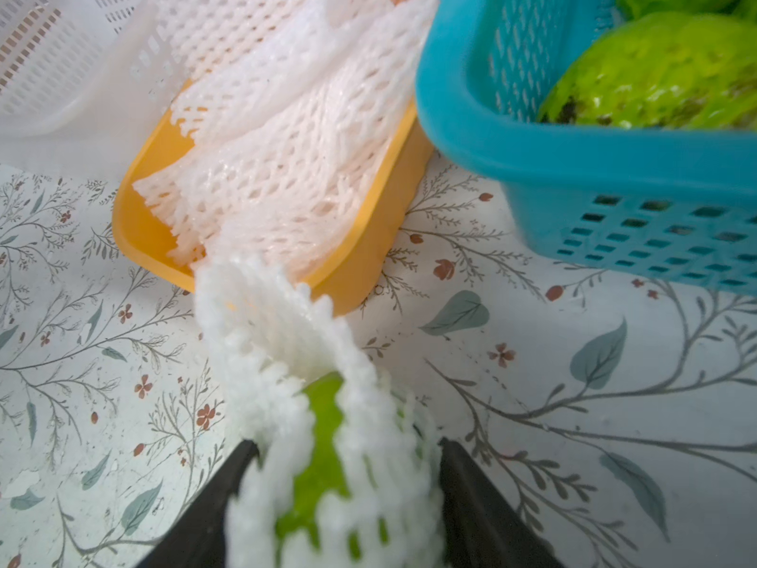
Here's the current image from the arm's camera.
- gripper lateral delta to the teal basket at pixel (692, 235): 10.1 cm to the right
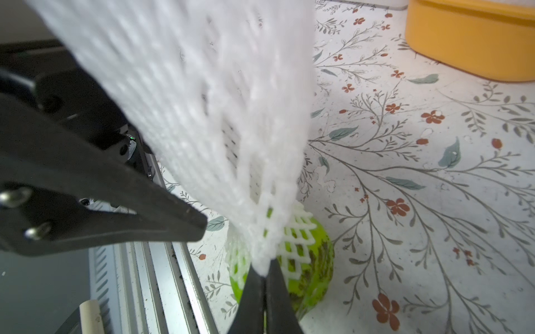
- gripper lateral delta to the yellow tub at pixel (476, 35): 18.4 cm to the right
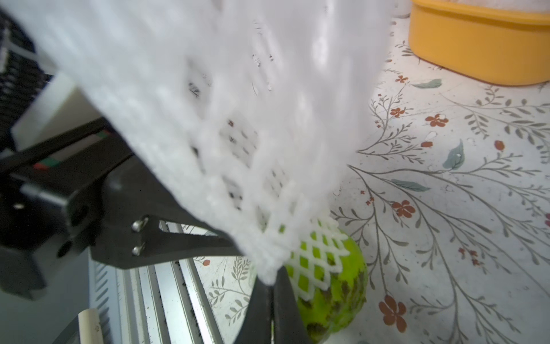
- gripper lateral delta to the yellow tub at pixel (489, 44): 18.7 cm to the right
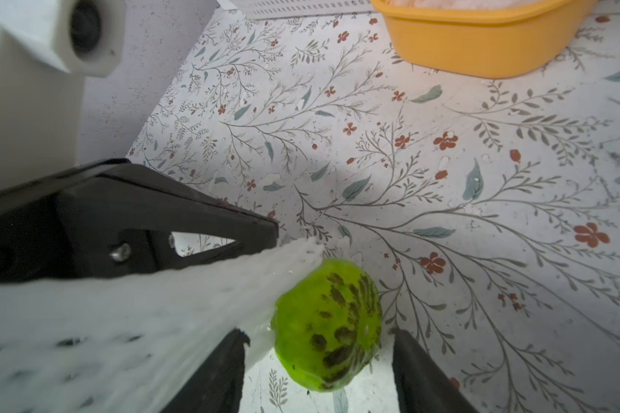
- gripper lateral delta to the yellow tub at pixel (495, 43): 12.1 cm to the right
